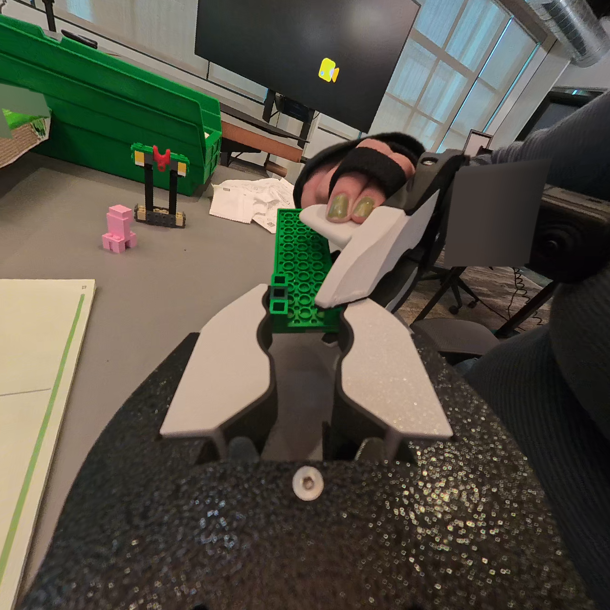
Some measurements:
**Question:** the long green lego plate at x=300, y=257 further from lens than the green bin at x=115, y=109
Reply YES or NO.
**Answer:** NO

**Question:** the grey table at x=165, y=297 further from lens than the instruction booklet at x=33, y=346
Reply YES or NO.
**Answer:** YES

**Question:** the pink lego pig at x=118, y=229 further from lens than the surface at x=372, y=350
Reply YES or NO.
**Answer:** YES

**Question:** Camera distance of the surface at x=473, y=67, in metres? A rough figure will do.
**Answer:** I'd estimate 3.86 metres.

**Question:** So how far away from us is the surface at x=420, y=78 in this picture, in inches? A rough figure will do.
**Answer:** Estimated at 148 inches.

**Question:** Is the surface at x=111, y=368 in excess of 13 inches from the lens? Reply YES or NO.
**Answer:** NO

